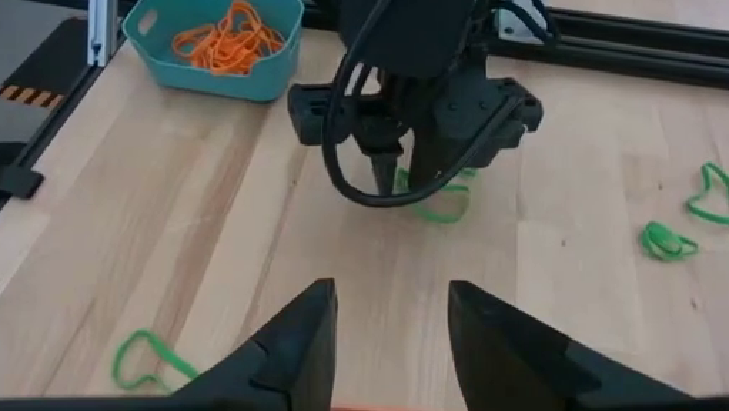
What distance separates the teal basket at (217, 33) from the camera, in centimetres? No need to be exact. Tell me briefly.
Roughly 46 cm from the viewpoint.

Looking from the camera, how much further away is the surface at (684, 30) than the surface at (24, 387), in centimetres? No need to be exact. Tell me briefly.
23 cm.

How far does the surface at (104, 211) lie from the point of view of this shot, in centimetres? No need to be exact. Answer in a sentence.
I'd say 37 cm.

How far do you reckon the surface at (104, 211) is from the teal basket at (217, 33), in centimetres? No need to be exact. Answer in a sentence.
I'd say 21 cm.

Compute the depth of the surface at (370, 324) in camera coordinates. Give it in centimetres. No need to be exact. Answer in a sentence.
I'd estimate 33 cm.

How far into the scene is the surface at (587, 303), counting from the camera, in centimetres? No need to be exact. Answer in a sentence.
The depth is 35 cm.

Camera distance of the surface at (52, 167), in centimetres? No need to be exact. Tell me briefly.
Around 39 cm.

